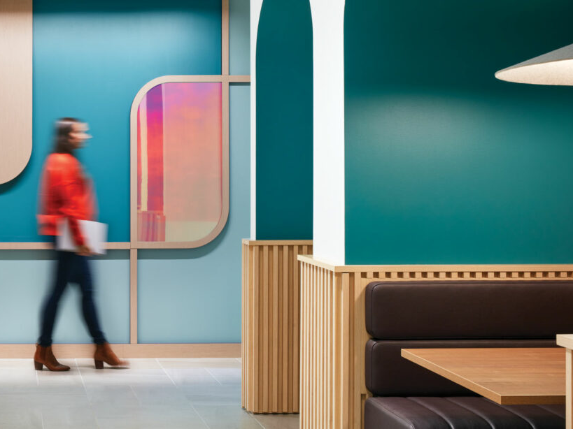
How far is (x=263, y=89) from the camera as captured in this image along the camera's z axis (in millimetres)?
4365

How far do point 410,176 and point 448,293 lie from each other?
1.57ft

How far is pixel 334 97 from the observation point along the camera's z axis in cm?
311

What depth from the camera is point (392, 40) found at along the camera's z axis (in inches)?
120

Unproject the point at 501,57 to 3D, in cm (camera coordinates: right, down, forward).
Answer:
(83, -60, 315)

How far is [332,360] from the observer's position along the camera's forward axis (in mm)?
3021

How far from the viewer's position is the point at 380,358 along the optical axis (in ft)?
9.37

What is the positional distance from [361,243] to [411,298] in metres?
0.30

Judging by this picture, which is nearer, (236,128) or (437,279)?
(437,279)

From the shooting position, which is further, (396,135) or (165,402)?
(165,402)

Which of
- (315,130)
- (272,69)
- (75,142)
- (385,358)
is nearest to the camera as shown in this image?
(385,358)

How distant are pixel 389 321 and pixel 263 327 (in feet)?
4.92

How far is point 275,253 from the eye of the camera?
428cm

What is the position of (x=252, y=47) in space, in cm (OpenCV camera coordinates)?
(-19, -91, 445)

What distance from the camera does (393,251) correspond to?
3.07 metres

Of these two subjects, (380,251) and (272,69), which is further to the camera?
(272,69)

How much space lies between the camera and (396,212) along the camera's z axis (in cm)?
307

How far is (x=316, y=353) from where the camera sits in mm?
3342

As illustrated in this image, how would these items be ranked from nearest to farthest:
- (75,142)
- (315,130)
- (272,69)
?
(315,130), (272,69), (75,142)

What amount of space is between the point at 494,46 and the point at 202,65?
10.2 ft

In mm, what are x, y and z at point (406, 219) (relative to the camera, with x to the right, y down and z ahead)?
(454, 20, 3081)

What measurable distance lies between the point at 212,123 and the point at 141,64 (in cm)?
66

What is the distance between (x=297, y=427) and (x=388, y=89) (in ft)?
5.97
